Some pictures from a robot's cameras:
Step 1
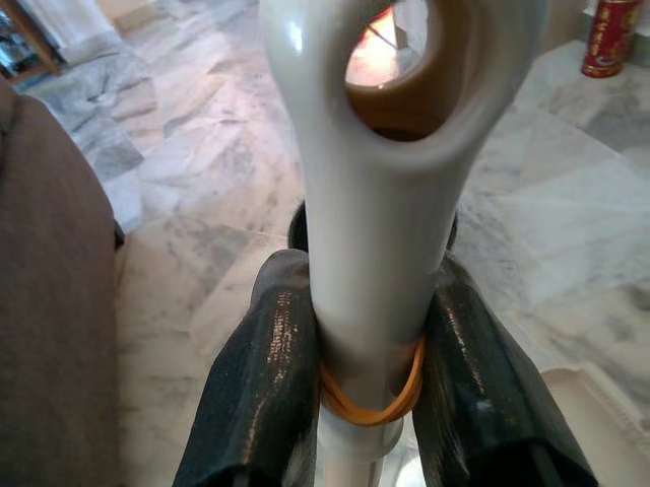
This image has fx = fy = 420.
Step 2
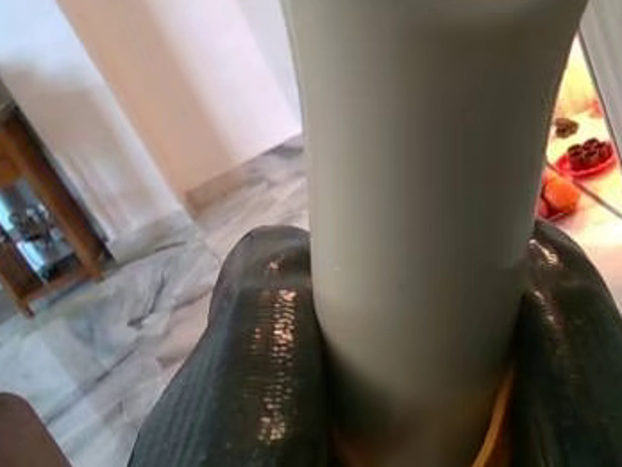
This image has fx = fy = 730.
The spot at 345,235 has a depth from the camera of 6.4 centimeters.
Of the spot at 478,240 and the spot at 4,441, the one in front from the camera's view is the spot at 478,240.
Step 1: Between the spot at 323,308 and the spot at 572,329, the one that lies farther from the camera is the spot at 572,329.
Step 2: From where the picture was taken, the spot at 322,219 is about 6.7 centimeters away.
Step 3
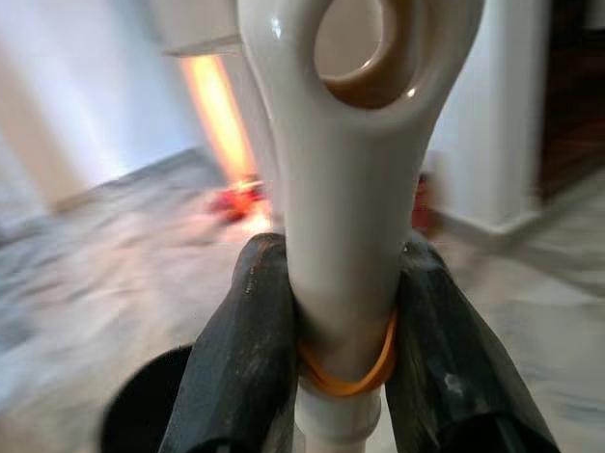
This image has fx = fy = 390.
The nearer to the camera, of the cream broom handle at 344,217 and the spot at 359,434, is the cream broom handle at 344,217.
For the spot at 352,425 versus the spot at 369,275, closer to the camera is the spot at 369,275.
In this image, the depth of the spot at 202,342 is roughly 6.8 centimeters.
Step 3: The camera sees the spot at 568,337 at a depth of 91.2 centimeters.
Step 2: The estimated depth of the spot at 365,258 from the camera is 6.3 centimeters.
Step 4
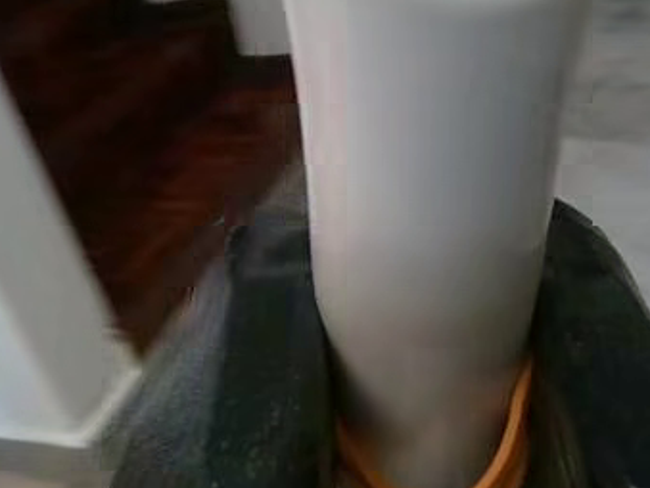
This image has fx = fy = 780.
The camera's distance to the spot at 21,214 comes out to 100.5 centimeters.
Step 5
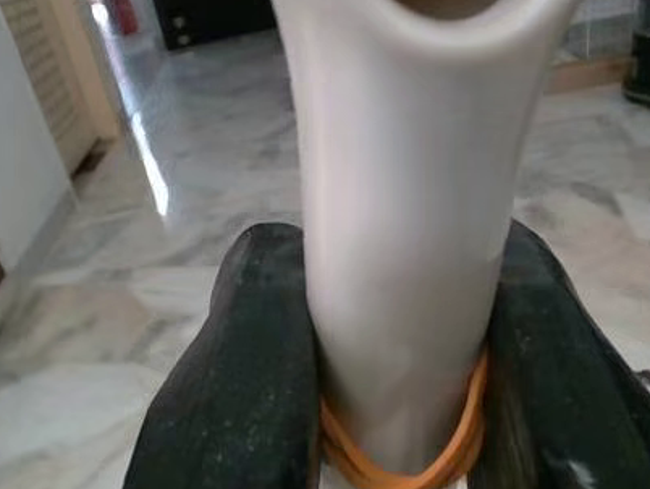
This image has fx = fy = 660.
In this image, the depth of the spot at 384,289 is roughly 6.4 centimeters.
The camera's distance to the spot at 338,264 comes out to 6.5 centimeters.
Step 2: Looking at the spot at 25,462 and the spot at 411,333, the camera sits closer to the spot at 411,333.
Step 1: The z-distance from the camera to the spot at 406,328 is 6.8 centimeters.
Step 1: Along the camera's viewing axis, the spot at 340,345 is 7.0 centimeters out.
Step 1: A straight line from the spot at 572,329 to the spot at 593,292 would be 9.8 centimeters long.
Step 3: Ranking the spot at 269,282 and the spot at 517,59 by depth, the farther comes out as the spot at 517,59.
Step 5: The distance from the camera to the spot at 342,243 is 6.4 centimeters.
